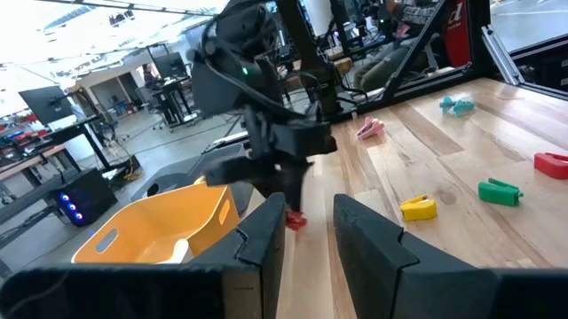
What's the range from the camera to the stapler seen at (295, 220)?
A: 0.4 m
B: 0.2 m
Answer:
A
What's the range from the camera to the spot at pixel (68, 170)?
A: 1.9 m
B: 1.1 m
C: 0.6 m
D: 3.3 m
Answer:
D
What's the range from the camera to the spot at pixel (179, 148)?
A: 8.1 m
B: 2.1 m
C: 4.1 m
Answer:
C
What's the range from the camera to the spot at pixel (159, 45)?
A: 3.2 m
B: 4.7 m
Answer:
B
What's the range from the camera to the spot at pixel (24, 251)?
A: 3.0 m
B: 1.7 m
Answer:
A
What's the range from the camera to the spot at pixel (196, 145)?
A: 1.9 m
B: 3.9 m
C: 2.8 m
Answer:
B
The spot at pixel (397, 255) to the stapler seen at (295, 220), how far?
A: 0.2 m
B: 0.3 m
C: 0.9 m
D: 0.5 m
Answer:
B
